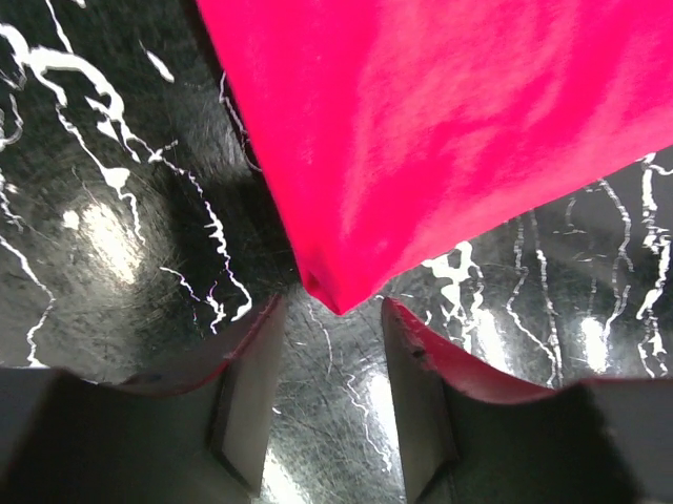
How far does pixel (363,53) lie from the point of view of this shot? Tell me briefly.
The depth is 14.1 centimeters.
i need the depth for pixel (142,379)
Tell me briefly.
Close to 7.3 centimeters.
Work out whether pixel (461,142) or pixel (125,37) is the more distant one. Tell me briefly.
Pixel (461,142) is the more distant one.
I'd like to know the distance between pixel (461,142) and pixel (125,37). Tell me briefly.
It comes to 12.3 centimeters.
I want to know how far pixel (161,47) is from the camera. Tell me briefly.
It's about 13.2 centimeters away.
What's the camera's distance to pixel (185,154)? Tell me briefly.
14.3 centimeters.
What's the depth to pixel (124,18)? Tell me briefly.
12.7 centimeters or so.
